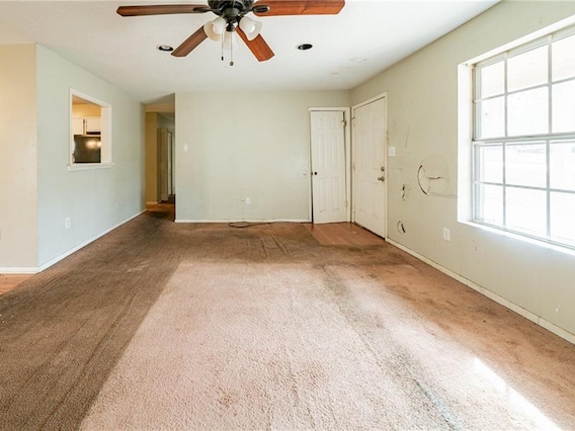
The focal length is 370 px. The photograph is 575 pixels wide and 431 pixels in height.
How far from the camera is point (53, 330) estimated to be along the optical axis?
2.32 meters

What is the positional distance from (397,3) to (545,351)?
2562mm

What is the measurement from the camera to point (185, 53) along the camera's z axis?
3.01m

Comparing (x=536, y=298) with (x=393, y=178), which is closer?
(x=536, y=298)

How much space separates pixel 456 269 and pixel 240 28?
272 centimetres

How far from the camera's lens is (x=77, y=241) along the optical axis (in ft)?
14.8

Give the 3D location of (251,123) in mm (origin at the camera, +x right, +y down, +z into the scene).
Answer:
(-640, -1621, 6546)

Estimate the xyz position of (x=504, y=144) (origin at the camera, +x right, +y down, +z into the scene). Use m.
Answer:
(1.71, -0.56, 2.98)

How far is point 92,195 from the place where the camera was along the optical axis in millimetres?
4995

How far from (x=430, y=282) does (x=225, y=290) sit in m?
1.80

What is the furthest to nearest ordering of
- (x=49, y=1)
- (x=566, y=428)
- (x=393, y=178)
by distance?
(x=393, y=178) > (x=49, y=1) > (x=566, y=428)

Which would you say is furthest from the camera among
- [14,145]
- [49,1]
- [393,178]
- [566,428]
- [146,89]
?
[146,89]

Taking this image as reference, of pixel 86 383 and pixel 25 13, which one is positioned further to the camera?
pixel 25 13

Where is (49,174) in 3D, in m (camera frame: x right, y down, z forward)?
(-2.50, -0.43, 3.81)

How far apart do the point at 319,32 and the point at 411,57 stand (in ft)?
4.27

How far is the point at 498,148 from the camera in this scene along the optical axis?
10.1 ft

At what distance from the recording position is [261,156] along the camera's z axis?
21.7 ft

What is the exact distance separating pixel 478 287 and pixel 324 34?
265 cm

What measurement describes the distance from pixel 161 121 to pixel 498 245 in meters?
9.13

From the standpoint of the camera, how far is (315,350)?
2.11m

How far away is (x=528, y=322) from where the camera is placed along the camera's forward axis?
98.3 inches

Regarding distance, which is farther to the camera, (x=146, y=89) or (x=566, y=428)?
(x=146, y=89)

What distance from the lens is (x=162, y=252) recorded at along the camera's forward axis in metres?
4.37
